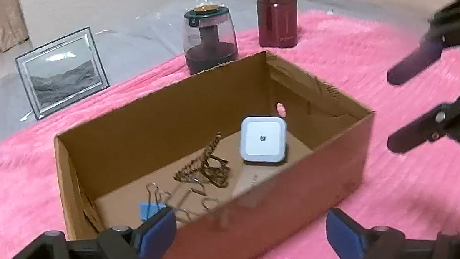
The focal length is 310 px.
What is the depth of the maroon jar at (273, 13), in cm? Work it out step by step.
True size: about 10.9 cm
Edge pixels: (257, 14), (297, 13)
Apparent size = sqrt((297 - 257)^2 + (14 - 13)^2) = 40 px
Depth = focal length * true size / apparent size = 310 * 10.9 / 40 = 84.5 cm
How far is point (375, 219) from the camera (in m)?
0.36
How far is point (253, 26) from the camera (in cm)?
101.5
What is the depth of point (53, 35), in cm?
104.1
